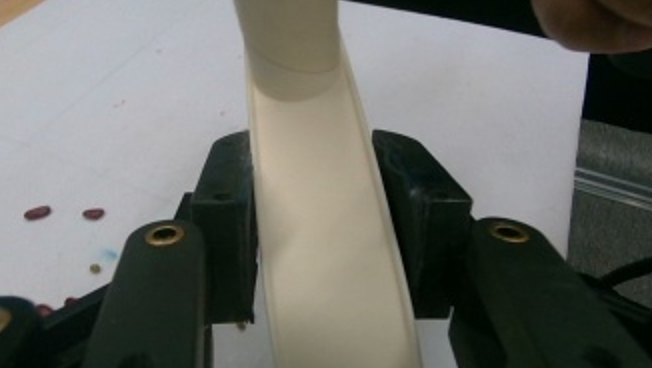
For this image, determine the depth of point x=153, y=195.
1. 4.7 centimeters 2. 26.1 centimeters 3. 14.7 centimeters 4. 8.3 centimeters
2
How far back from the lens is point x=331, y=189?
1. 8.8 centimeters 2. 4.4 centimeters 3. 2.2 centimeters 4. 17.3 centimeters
1
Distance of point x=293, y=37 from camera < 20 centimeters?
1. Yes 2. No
1
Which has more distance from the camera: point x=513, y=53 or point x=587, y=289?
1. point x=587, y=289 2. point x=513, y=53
2
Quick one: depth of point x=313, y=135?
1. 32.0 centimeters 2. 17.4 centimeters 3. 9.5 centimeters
3
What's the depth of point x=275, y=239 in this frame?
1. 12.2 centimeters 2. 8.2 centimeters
2
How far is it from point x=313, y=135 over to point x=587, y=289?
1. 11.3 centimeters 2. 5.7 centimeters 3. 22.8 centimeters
2
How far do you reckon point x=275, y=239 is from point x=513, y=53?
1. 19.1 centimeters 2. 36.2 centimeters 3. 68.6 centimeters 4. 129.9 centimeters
2
